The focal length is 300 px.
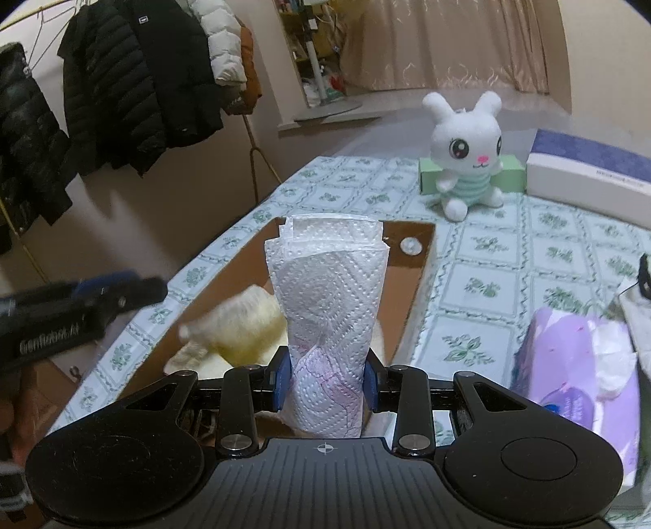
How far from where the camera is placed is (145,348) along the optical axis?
1.166ft

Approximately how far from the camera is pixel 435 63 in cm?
145.2

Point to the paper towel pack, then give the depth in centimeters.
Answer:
(330, 301), 11.8 centimeters

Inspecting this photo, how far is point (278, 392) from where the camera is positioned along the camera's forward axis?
0.095 metres

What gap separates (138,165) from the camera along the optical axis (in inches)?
31.89

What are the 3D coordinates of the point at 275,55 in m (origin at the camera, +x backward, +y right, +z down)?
(-1.333, -0.271, -1.253)

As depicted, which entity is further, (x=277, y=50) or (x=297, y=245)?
(x=277, y=50)

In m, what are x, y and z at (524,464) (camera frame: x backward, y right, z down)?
(-0.042, 0.039, 0.036)

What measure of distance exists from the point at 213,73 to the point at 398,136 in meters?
0.613

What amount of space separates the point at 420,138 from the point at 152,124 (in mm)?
737

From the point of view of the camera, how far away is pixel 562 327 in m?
0.166

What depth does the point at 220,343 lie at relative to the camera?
22.6 cm

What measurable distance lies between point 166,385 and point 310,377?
63 mm

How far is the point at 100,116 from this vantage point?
701 millimetres

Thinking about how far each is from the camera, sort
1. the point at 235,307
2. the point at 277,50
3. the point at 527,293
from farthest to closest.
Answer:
the point at 277,50 → the point at 527,293 → the point at 235,307

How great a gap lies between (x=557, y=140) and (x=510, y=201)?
24.0 cm

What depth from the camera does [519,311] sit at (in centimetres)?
26.2

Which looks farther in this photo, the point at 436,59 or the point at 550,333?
the point at 436,59
